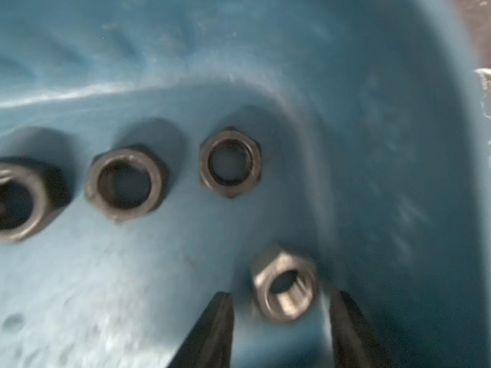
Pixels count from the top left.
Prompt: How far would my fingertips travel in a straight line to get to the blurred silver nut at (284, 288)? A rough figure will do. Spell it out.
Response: Twelve millimetres.

